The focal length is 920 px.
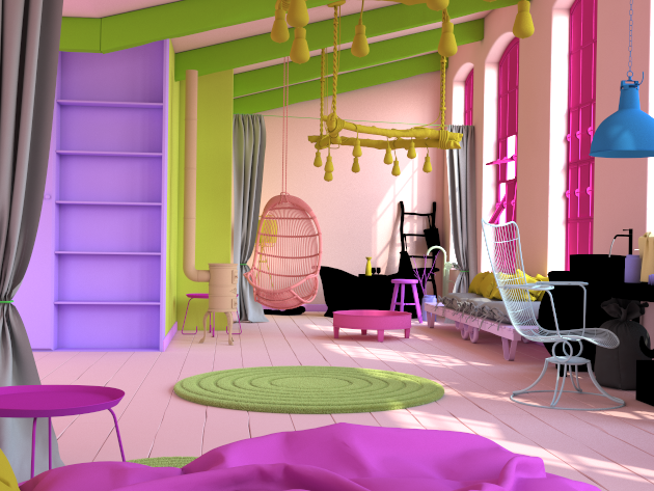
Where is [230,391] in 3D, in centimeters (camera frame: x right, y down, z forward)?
(-63, 96, 607)

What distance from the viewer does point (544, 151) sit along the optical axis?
32.4 feet

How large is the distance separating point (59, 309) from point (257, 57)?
3425 millimetres

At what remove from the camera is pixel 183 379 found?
22.0 ft

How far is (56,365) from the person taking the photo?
7619 millimetres

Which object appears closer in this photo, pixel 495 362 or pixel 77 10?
pixel 77 10

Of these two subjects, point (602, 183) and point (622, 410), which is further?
point (602, 183)

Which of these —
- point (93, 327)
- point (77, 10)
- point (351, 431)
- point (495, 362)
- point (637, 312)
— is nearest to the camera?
point (351, 431)

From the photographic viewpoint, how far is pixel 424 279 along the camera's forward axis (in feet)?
43.6

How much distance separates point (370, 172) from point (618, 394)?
8.34m

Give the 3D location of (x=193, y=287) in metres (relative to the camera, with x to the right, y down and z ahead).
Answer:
(-1.58, 0.49, 10.92)

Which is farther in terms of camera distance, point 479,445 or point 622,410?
point 622,410

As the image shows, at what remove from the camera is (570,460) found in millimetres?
4469

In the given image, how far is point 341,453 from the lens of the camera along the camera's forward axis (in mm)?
2652

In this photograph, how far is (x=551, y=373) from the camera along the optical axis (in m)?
7.61

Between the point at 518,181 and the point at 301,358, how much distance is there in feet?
12.8

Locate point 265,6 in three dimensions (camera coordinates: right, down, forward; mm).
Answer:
(-535, -2073, 8024)

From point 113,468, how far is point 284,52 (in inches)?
315

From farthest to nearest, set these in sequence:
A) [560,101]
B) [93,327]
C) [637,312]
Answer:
1. [560,101]
2. [93,327]
3. [637,312]

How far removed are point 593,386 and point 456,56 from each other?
8.01 meters

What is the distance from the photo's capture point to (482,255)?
12.3m

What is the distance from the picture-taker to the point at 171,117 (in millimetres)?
9582

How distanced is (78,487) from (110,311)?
6618mm
